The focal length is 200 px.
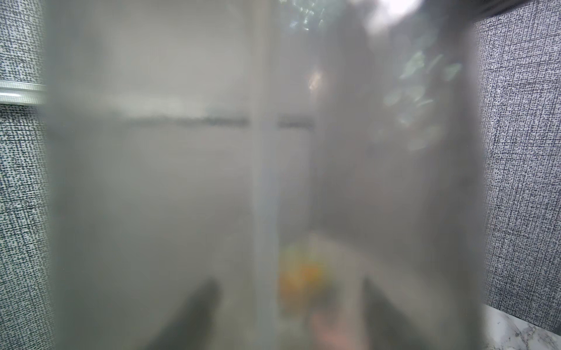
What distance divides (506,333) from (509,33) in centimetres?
65.3

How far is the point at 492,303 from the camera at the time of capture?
0.525m

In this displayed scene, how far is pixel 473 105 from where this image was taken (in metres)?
0.488

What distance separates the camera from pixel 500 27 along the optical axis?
48.7 centimetres

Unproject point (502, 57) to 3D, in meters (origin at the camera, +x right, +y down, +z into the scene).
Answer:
(0.540, -0.287, 0.489)

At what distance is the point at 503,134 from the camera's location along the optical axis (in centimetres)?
49.8

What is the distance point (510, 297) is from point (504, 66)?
55.5cm

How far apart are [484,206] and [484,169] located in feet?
0.299

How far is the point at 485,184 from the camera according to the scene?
51.1 cm

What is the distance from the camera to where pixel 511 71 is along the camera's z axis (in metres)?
0.482

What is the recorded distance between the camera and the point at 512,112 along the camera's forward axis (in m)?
0.485

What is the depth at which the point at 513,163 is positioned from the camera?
1.605 feet

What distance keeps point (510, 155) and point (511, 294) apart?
337 mm

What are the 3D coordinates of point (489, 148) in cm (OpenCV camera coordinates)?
(53.5, -7.6, 51.5)
